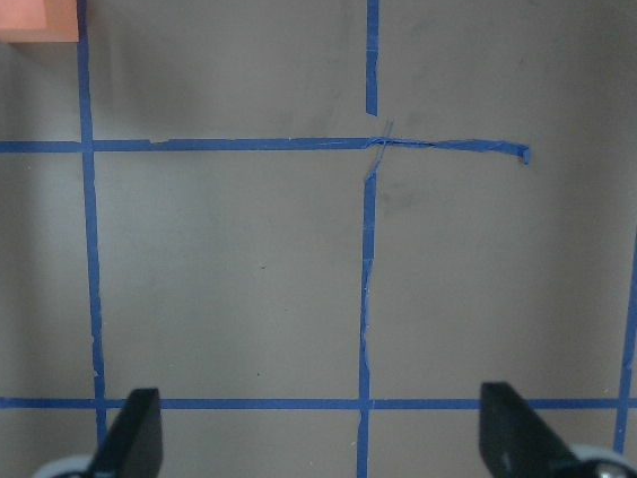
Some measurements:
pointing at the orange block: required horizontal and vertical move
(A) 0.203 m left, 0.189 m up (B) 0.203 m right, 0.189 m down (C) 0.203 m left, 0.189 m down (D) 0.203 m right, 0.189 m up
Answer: (A)
